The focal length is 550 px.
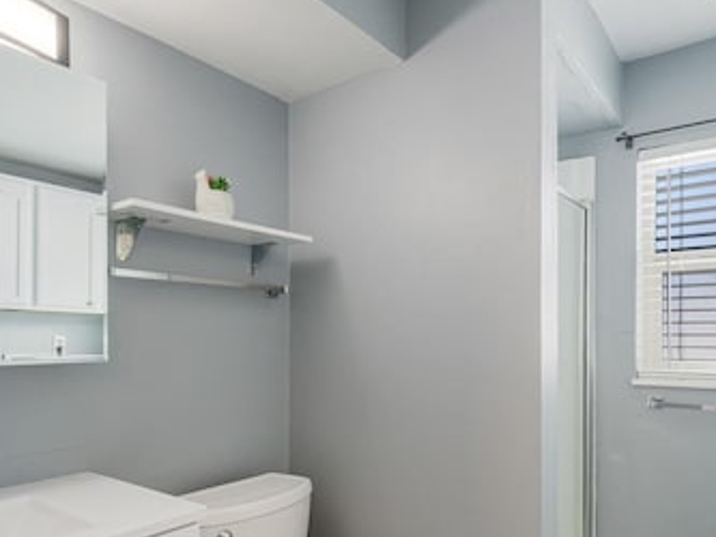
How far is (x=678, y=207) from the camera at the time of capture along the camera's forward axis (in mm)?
2233

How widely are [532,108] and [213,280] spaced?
1.05 m

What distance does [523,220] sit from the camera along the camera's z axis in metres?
1.54

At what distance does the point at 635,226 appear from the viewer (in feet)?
7.44

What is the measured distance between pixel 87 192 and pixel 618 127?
2024mm

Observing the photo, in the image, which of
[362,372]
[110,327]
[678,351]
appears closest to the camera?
[110,327]

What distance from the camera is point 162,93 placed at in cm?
176

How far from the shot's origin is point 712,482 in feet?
6.43

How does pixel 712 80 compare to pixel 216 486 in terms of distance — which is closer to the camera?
pixel 216 486

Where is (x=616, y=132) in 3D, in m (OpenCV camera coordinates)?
(1.07, -0.54, 2.37)

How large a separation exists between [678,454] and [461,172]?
55.8 inches

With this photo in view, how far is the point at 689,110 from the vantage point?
7.27 ft

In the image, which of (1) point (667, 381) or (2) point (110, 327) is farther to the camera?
(1) point (667, 381)

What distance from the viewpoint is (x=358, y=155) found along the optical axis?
6.39 ft

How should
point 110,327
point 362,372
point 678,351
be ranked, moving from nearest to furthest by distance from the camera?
point 110,327, point 362,372, point 678,351

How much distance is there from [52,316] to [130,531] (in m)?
0.62

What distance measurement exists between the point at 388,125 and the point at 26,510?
1.50m

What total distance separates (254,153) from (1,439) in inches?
47.6

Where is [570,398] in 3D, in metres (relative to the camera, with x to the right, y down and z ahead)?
(0.82, 0.51, 2.06)

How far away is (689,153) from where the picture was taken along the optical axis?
2228mm

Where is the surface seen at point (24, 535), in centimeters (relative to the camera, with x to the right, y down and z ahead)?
(-76, 61, 118)

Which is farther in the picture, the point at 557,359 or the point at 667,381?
the point at 667,381

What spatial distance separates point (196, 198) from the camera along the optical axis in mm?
1697
